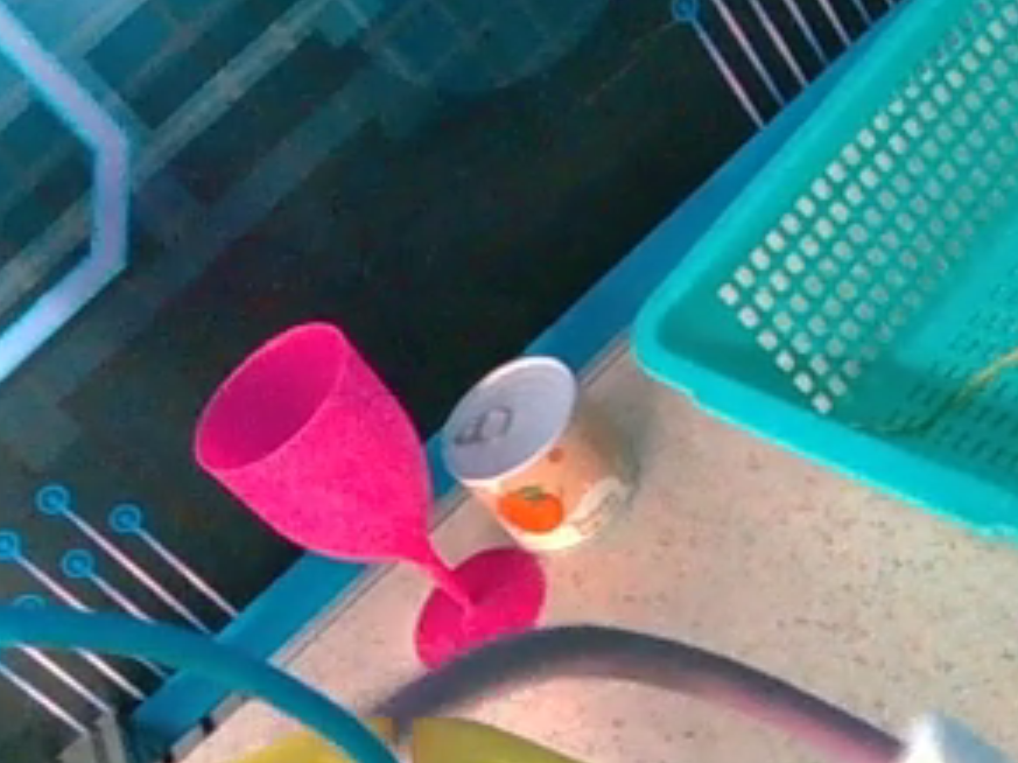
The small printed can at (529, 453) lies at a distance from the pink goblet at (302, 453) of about 12.4 cm.
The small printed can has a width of 6.4 cm.
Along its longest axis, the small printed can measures 9.2 cm.
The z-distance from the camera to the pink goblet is 55.4 cm.
